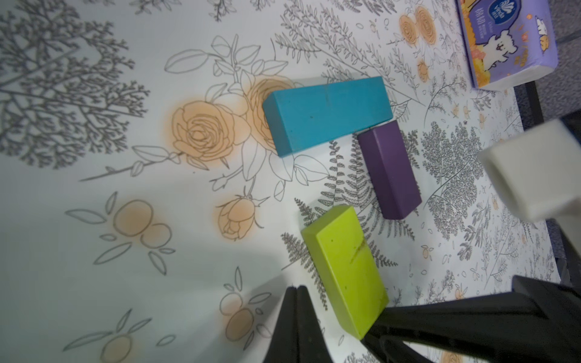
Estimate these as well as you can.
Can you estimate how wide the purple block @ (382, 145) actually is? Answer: 30 millimetres
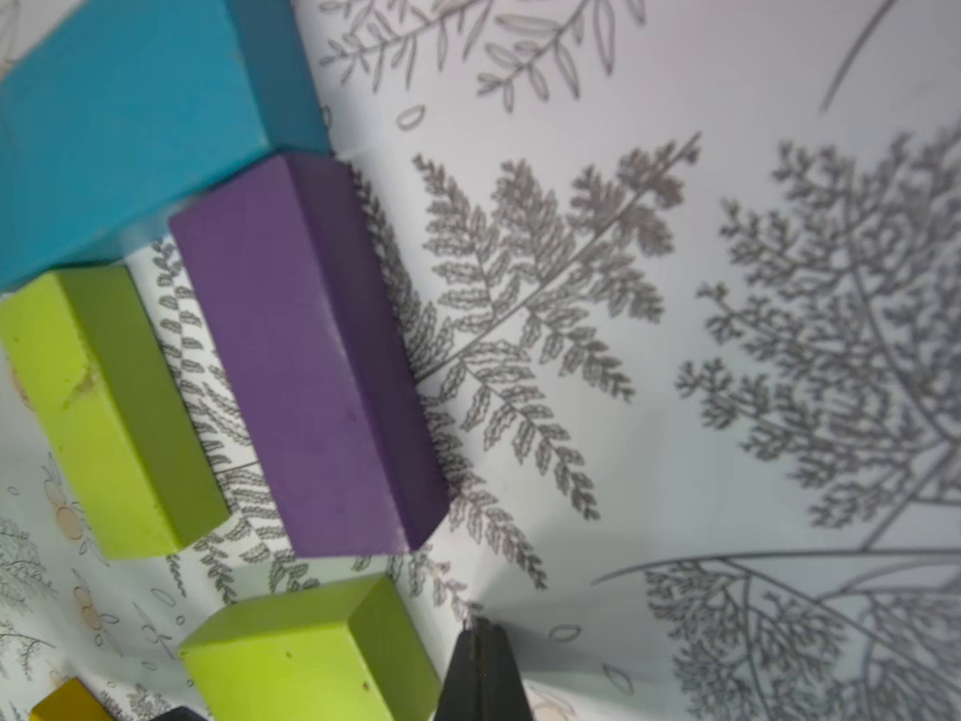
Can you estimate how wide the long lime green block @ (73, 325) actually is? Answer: 32 millimetres
